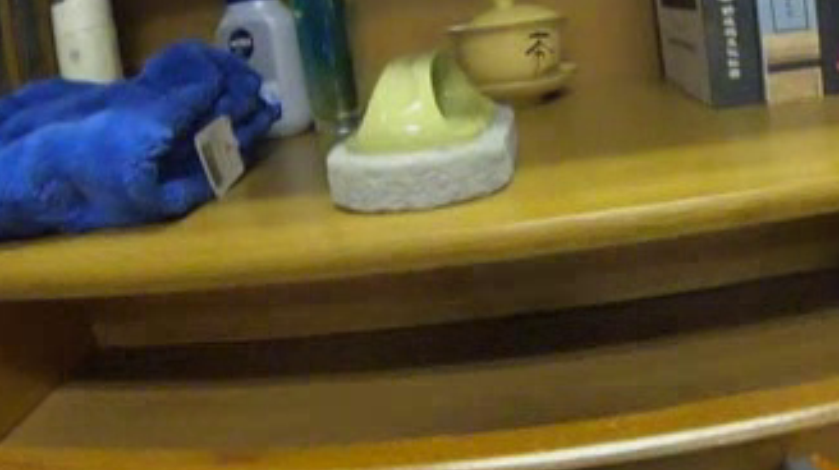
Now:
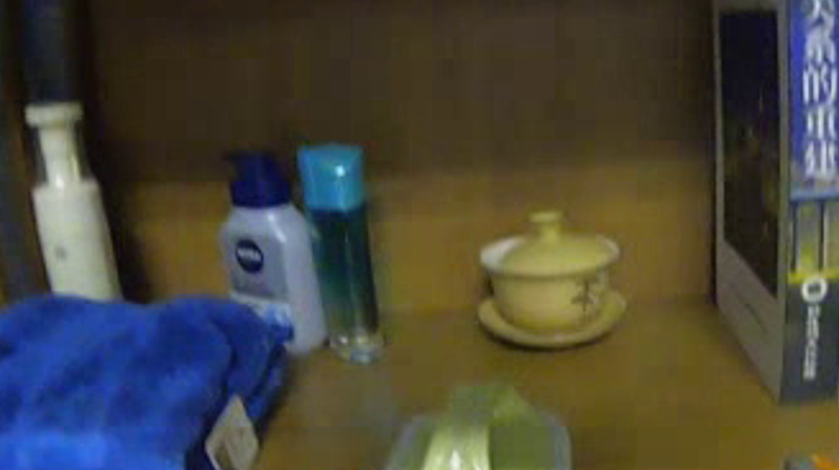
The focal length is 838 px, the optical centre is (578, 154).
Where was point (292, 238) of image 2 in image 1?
[279, 22]
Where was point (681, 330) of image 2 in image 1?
[631, 93]
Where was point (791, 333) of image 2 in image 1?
[712, 36]
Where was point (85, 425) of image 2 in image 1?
[92, 118]
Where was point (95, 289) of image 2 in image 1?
[101, 78]
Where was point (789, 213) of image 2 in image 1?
out of view
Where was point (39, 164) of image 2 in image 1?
out of view
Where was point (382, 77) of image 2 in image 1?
out of view
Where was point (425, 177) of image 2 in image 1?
out of view
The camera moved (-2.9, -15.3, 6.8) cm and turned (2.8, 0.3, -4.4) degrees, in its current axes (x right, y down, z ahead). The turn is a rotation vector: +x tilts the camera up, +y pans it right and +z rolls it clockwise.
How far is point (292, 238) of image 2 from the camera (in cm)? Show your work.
Match in image 1: (279, 22)
Lens distortion: too large to triangulate
Depth ≈ 49.8 cm
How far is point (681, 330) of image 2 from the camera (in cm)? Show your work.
Match in image 1: (631, 93)
Lens distortion: too large to triangulate
Depth ≈ 53.4 cm
